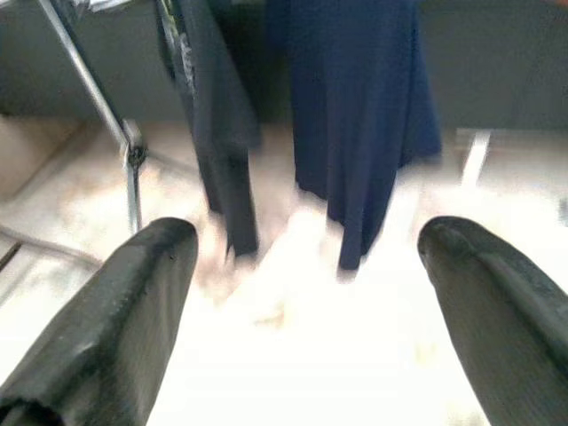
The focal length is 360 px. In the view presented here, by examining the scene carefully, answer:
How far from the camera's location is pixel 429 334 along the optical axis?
775mm

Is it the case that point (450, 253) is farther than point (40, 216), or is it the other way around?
point (40, 216)

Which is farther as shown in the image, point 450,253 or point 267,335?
point 267,335

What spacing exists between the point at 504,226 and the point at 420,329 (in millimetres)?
381

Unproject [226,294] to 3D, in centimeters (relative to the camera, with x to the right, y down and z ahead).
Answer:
(-15.2, 19.6, 86.4)

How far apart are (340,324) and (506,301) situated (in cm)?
77.5

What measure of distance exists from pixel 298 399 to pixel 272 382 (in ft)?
0.20

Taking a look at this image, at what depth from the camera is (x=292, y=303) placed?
2.751ft

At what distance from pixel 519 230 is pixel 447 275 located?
1.00 metres

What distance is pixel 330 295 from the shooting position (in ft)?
2.78

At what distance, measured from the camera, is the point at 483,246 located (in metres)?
0.08

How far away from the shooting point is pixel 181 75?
1.898 ft

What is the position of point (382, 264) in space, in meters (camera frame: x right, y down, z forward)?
(0.228, 0.127, 0.892)

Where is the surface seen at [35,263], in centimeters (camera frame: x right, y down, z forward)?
(-67.8, 13.3, 94.5)

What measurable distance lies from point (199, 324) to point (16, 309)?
0.46m

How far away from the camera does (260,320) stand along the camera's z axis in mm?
818

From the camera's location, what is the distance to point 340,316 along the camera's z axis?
2.667 ft

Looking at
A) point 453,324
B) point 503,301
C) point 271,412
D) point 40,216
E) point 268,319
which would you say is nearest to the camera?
point 503,301

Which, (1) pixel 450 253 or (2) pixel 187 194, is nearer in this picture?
(1) pixel 450 253

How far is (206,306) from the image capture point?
84.7 centimetres

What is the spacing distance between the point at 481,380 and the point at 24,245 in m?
1.19

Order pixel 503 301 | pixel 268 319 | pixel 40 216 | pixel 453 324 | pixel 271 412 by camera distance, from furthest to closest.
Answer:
pixel 40 216 > pixel 268 319 > pixel 271 412 > pixel 453 324 > pixel 503 301

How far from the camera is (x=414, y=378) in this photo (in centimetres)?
72.0
